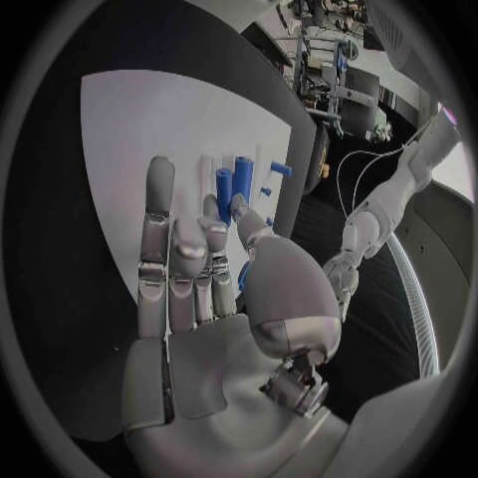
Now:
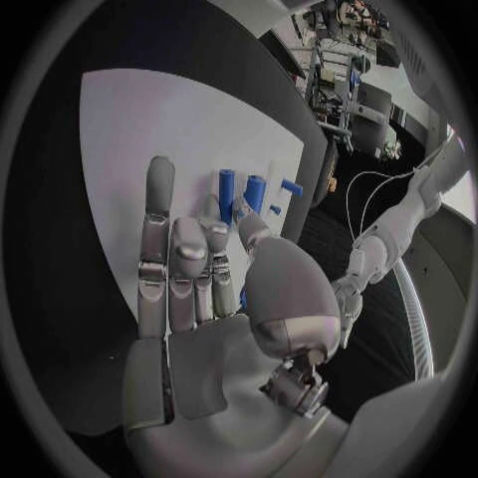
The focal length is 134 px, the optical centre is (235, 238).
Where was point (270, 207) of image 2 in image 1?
[261, 189]
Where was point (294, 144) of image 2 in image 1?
[282, 129]
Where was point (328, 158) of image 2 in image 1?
[318, 144]
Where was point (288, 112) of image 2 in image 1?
[275, 100]
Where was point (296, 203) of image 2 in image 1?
[287, 185]
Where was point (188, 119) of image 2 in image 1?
[185, 112]
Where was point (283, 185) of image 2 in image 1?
[272, 167]
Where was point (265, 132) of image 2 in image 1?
[254, 120]
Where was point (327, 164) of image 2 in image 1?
[318, 150]
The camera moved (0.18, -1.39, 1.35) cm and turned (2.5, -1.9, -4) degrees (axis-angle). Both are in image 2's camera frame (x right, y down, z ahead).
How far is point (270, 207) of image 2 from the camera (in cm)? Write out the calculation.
Match in image 1: (261, 189)
Lens distortion: too large to triangulate
Estimated depth ≈ 25.0 cm
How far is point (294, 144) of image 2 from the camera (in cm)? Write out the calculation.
Match in image 1: (282, 129)
Lens distortion: too large to triangulate
Estimated depth ≈ 24.5 cm
